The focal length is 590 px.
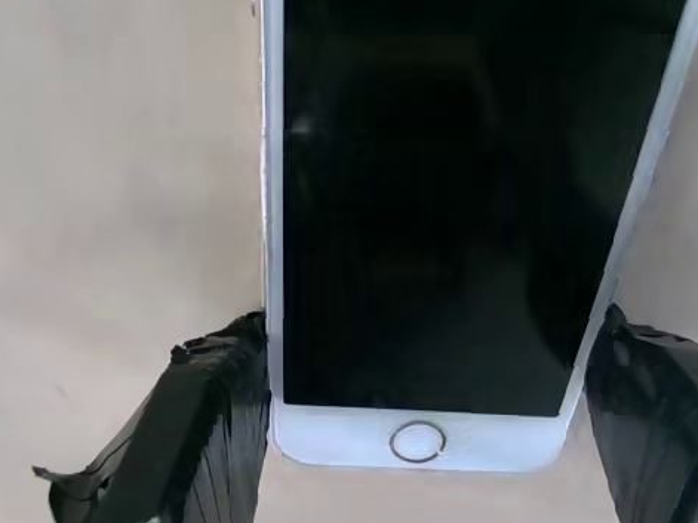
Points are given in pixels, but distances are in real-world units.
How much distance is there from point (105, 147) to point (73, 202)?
0.011 meters

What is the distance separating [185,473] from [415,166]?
0.155 ft

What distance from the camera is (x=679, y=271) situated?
0.304 ft

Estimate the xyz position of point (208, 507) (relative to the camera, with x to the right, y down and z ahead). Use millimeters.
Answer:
(-15, 27, 63)

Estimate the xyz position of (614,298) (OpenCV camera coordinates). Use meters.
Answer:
(0.045, 0.006, 0.097)

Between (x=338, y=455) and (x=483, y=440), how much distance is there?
2.5 cm

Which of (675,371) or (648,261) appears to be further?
(648,261)

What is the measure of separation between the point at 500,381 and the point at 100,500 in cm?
6.2

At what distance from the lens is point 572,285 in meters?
0.084

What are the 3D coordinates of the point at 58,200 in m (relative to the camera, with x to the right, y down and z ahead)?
(-0.045, -0.009, 0.092)

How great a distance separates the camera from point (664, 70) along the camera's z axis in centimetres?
7.0

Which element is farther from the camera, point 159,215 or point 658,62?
point 159,215

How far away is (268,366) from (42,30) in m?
0.056

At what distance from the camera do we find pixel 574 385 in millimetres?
89

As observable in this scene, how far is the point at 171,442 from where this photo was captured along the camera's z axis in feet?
0.205

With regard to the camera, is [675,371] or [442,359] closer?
[675,371]

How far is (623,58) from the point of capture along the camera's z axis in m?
0.070

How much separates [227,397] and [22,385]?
0.061 metres

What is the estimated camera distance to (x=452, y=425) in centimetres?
9.8

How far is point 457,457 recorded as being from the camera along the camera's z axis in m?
0.098

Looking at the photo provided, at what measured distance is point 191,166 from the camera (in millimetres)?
89
